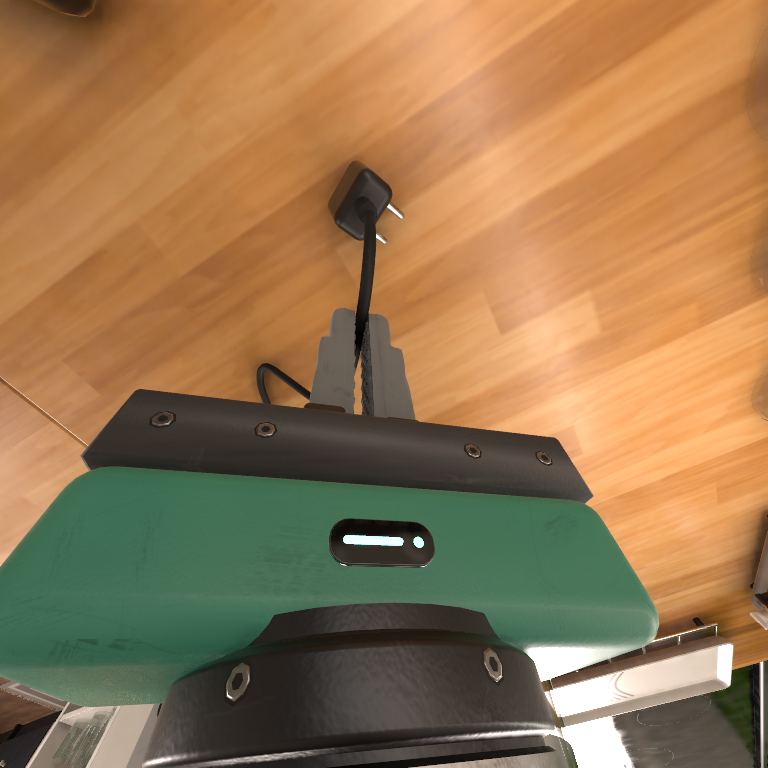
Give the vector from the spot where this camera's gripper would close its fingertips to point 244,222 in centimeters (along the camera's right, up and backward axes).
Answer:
(-8.5, 8.5, -5.9)

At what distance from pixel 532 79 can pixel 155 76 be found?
22.7cm

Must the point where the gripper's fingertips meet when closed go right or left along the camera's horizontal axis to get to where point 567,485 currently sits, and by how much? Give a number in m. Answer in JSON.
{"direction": "right", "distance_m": 0.059}

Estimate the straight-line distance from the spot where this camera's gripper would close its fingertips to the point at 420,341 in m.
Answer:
0.114

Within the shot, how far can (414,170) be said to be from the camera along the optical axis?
21.2 centimetres

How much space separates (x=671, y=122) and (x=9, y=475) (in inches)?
24.59

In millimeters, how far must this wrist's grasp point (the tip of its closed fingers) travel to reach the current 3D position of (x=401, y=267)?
102

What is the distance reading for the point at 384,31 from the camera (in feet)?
0.596

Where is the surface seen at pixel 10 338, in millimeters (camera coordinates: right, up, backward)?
(-297, 36, -249)

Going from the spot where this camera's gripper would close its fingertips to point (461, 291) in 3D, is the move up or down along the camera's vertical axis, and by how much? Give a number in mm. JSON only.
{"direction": "up", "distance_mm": 45}

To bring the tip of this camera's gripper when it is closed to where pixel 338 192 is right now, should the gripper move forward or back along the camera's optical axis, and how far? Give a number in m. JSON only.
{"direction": "forward", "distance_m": 0.031}

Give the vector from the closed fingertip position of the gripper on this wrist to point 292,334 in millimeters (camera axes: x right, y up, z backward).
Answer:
(-62, 12, -97)

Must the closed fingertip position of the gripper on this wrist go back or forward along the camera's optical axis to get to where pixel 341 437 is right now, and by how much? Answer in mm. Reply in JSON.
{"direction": "back", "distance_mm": 88}

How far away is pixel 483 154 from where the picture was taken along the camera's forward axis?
21.0cm

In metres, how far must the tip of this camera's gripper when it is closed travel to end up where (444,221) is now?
0.124

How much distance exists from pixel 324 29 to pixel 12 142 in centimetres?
20.5

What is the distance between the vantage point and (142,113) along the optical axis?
0.632 feet

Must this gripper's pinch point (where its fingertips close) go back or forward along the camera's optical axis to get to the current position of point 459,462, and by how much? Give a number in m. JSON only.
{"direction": "back", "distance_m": 0.086}

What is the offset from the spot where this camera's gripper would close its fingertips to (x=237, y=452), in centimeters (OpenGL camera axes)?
(-1.7, -4.3, 9.8)

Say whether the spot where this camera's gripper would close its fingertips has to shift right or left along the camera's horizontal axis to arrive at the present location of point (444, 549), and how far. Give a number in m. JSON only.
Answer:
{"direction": "right", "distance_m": 0.024}
